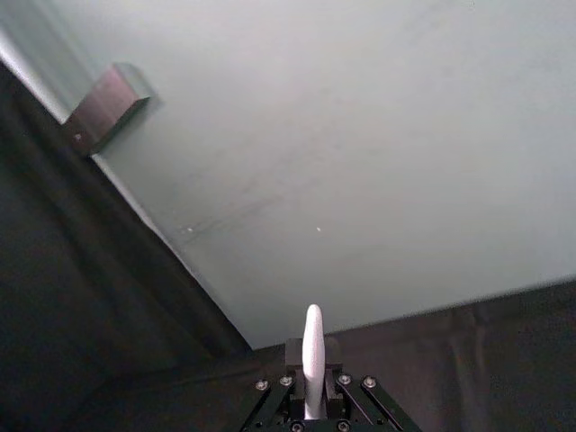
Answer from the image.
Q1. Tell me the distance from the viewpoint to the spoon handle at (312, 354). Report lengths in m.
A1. 0.141 m

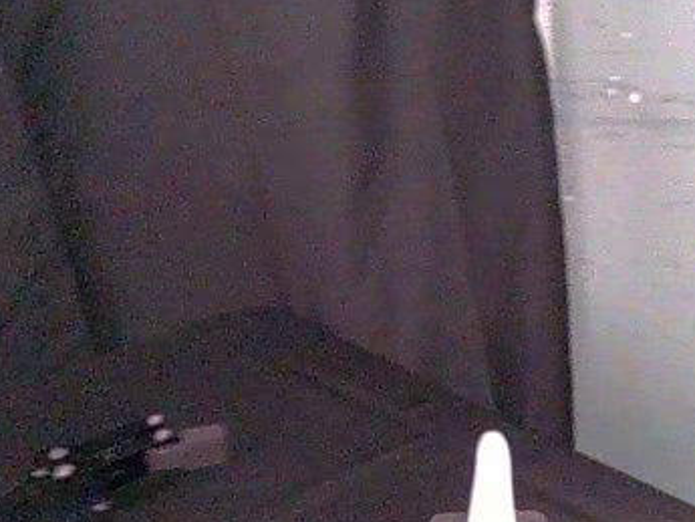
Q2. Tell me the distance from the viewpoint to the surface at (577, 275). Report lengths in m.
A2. 0.875 m

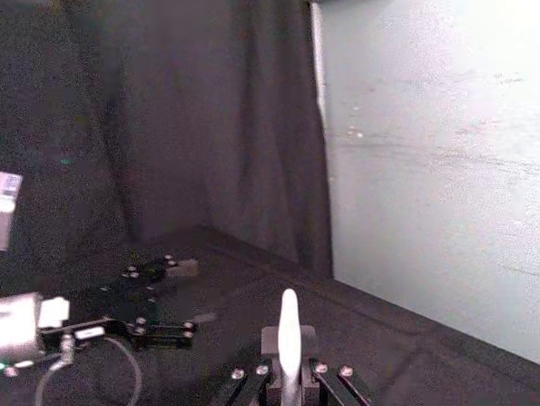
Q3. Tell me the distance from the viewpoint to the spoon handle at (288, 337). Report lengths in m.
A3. 0.141 m

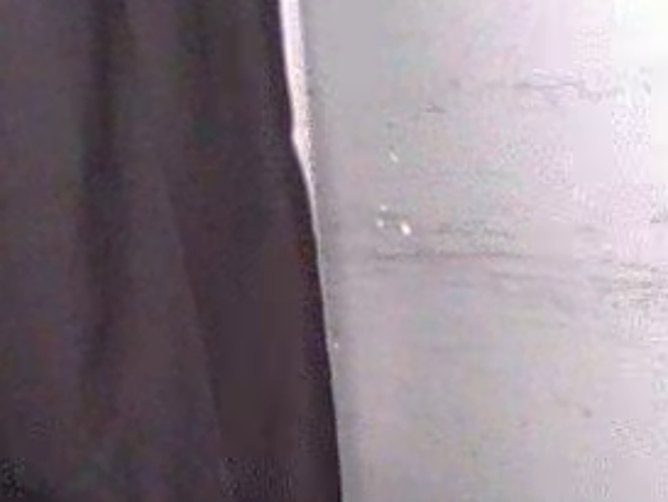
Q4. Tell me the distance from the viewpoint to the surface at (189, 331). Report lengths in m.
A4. 0.890 m

